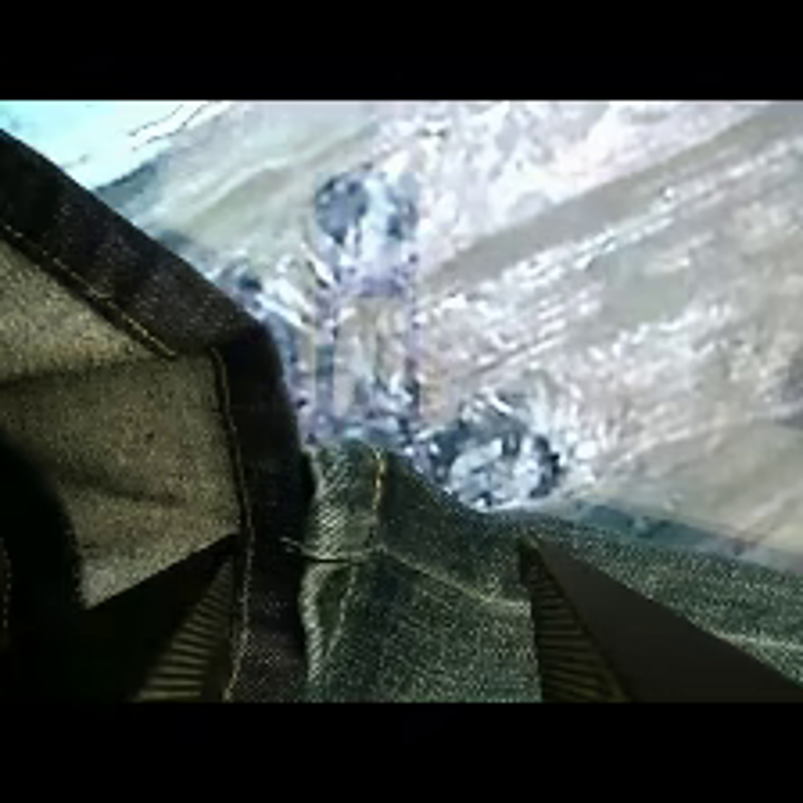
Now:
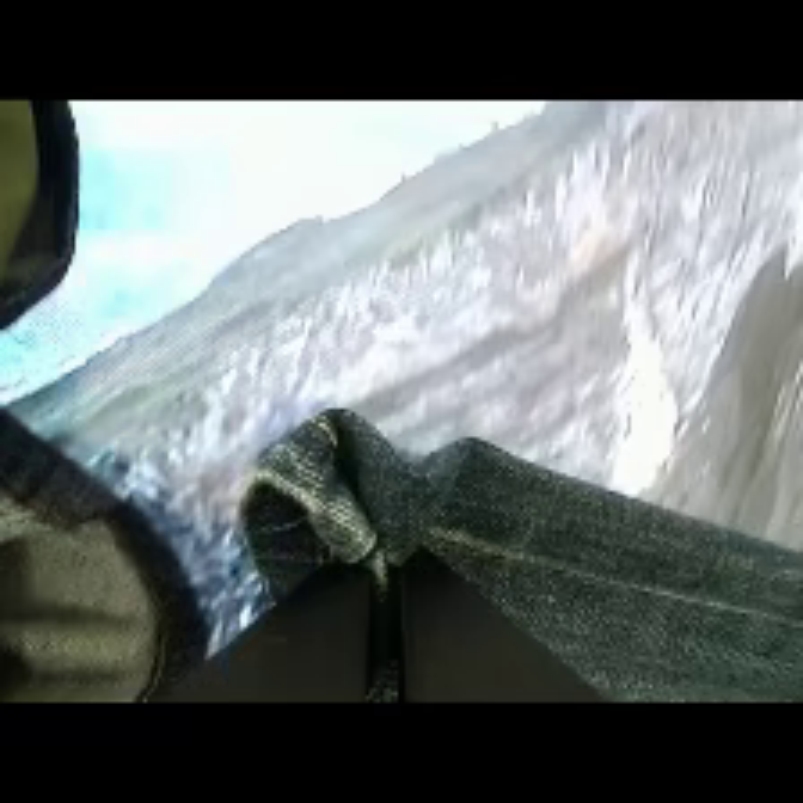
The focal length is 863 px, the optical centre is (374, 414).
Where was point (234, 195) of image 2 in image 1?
out of view
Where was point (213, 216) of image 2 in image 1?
out of view
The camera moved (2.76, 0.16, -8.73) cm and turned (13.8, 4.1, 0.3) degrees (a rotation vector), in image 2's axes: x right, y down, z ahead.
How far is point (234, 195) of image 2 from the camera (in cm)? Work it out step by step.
Same point in image 1: out of view, so can't triangulate
Estimated depth ~ 28.7 cm
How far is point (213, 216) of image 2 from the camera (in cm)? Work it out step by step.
Same point in image 1: out of view, so can't triangulate
Estimated depth ~ 28.6 cm
